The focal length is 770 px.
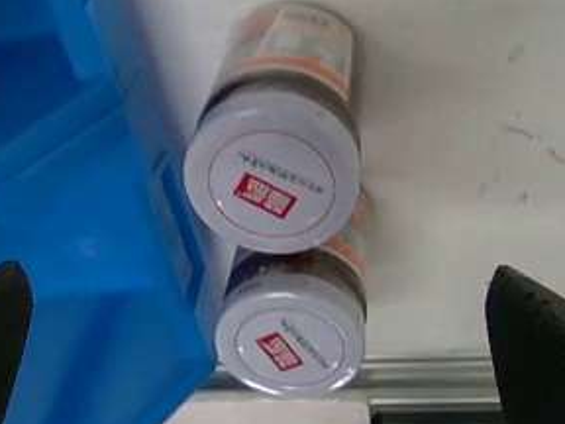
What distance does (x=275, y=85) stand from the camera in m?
0.261

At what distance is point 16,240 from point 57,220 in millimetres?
31

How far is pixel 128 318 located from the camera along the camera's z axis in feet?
1.356

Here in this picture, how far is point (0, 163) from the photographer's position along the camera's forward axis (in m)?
0.266

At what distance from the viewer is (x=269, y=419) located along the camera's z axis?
1.583ft

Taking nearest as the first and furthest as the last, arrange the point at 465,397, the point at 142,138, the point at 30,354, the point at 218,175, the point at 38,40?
the point at 218,175, the point at 142,138, the point at 38,40, the point at 30,354, the point at 465,397

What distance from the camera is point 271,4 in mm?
326

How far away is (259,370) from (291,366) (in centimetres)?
1.4

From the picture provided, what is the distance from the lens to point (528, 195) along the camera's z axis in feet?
1.211

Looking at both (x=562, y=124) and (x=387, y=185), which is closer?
(x=562, y=124)

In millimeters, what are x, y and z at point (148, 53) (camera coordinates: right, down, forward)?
(-61, -72, 347)

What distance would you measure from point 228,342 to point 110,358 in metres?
0.103

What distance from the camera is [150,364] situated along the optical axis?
1.255 ft

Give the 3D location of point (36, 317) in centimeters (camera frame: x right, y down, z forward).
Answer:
(-13.7, 5.8, 43.1)

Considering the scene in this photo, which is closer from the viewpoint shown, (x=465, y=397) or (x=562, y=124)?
(x=562, y=124)

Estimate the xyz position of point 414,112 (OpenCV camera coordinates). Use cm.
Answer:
(6.0, -4.5, 35.0)

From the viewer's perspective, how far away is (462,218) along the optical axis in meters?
0.381

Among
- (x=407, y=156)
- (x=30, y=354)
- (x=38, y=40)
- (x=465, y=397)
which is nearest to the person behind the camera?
(x=38, y=40)

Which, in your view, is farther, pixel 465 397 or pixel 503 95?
pixel 465 397

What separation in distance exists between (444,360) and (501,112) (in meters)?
0.162

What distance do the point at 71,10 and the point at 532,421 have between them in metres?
0.224

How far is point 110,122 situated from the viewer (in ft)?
0.984

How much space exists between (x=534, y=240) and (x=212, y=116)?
0.656 feet
